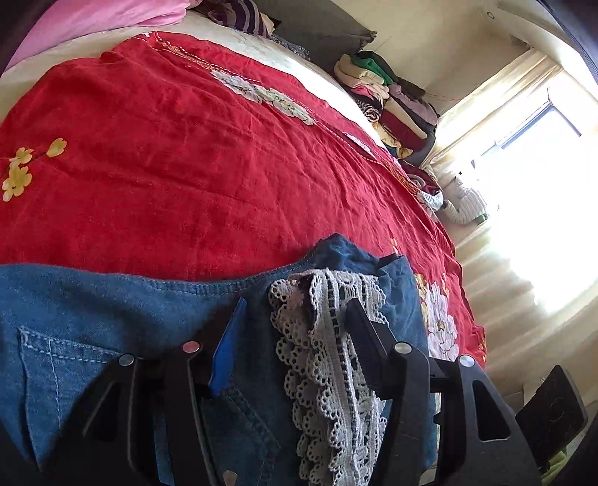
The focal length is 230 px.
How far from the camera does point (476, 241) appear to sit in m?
1.292

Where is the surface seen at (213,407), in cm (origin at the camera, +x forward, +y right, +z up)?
(7.5, -3.5, -6.8)

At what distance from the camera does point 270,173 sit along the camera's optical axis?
201 mm

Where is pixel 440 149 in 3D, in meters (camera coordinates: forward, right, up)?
(1.483, 1.165, 0.785)

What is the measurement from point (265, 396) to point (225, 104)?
25.2 cm

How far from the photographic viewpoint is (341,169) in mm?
319

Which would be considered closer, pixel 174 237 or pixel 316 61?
pixel 174 237

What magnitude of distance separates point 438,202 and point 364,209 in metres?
1.481

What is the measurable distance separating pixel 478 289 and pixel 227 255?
174.0cm

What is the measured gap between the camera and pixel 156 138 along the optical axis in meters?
0.133

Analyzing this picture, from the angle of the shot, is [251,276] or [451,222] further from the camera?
[451,222]

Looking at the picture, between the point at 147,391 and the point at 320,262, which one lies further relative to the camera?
the point at 320,262

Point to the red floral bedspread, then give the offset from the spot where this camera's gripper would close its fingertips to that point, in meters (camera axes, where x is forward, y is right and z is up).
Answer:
[186,168], offset (0.011, -0.077, 0.089)

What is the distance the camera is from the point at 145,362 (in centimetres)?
6.5

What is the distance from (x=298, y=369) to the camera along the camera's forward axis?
0.324 feet

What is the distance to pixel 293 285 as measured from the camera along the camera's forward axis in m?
0.118

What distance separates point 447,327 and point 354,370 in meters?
0.321

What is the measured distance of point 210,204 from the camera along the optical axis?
14.1 cm
